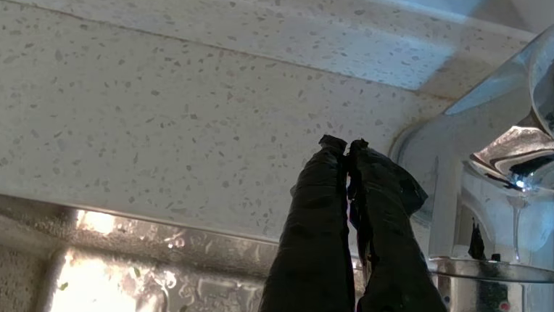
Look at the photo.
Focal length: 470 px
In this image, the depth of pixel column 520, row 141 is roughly 5.0in.
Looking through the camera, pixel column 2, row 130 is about 8.3in away.
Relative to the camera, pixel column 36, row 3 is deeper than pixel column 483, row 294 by 3.3in.
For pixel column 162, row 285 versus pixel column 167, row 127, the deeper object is pixel column 162, row 285.
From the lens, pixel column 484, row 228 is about 5.5in away.
